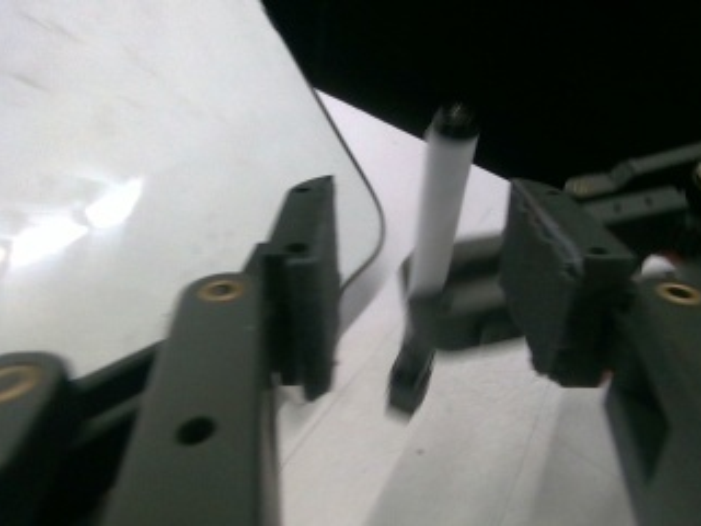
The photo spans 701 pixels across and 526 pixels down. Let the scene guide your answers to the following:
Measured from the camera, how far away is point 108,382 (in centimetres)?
7.8

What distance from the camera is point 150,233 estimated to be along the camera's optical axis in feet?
0.625

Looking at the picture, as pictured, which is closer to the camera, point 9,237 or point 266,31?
point 9,237

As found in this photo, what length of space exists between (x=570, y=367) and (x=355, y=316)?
20.0 centimetres

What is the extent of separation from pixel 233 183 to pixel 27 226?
83mm

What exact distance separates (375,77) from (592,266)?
1041 millimetres

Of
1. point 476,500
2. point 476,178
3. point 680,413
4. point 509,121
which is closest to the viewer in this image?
point 680,413

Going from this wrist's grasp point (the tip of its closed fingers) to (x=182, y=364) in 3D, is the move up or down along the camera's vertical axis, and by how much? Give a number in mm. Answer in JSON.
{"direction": "down", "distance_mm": 18}

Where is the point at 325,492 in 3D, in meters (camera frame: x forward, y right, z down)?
(0.205, -0.010, 0.098)

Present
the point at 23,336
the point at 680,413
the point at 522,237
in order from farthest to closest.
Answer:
the point at 23,336 > the point at 522,237 > the point at 680,413

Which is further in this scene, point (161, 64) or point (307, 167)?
point (307, 167)

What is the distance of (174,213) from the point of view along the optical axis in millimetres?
200

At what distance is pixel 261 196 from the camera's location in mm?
233

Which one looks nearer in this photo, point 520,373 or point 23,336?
point 23,336

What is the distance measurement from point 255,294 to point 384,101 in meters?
1.044

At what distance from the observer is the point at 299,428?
0.737ft

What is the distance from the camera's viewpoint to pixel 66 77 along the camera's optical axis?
0.185m

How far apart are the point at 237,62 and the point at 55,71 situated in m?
0.085

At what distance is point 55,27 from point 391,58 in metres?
0.903

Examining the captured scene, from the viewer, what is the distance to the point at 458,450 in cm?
22.9

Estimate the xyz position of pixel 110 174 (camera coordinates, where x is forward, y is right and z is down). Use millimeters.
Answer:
(186, -89, -33)

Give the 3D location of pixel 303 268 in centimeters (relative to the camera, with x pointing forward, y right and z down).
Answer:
(8.3, -0.8, 0.1)

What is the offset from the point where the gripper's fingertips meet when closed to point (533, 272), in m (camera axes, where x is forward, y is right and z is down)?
(-0.011, 0.024, 0.007)

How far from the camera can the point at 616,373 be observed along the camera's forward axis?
0.258 ft

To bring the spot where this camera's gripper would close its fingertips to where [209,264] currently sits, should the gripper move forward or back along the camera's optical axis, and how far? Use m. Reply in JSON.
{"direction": "forward", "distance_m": 0.097}

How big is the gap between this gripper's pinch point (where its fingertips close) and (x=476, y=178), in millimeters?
351

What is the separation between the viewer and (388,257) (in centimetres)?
32.8
